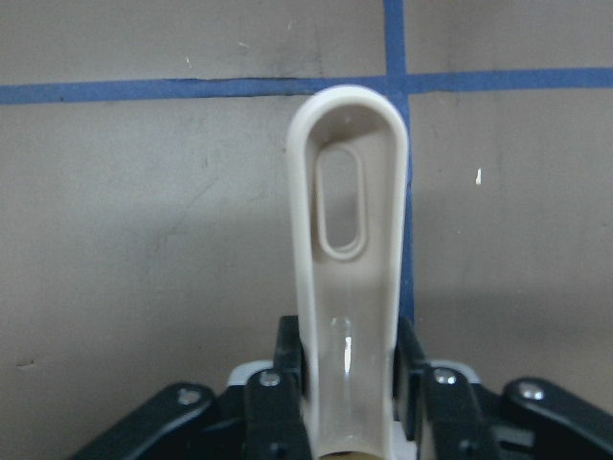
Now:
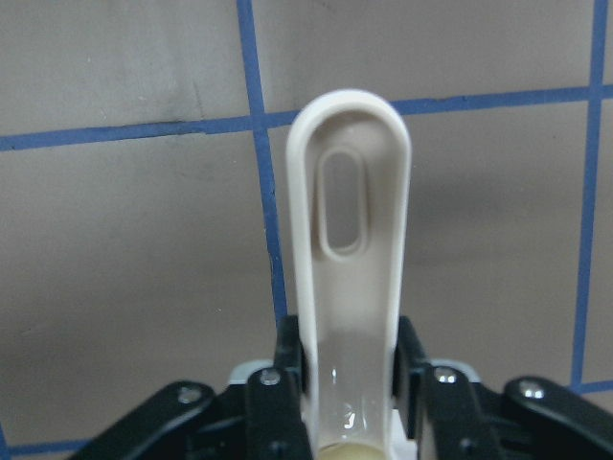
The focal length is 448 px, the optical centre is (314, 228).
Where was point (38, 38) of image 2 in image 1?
out of view
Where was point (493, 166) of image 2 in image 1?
out of view
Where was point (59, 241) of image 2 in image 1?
[99, 233]
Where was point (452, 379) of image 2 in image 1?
on the gripper
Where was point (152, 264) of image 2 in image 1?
[224, 279]
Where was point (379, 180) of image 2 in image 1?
moved
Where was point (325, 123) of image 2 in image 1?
moved
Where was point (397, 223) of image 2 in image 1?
moved
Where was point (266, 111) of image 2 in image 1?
[409, 71]
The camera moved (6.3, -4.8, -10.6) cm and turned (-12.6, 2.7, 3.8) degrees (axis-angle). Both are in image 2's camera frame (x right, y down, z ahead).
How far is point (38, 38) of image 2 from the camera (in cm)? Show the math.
Same point in image 1: out of view, so can't triangulate
Depth ~ 29.1 cm
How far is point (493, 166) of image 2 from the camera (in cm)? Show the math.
Same point in image 1: out of view, so can't triangulate
Depth ~ 32.5 cm
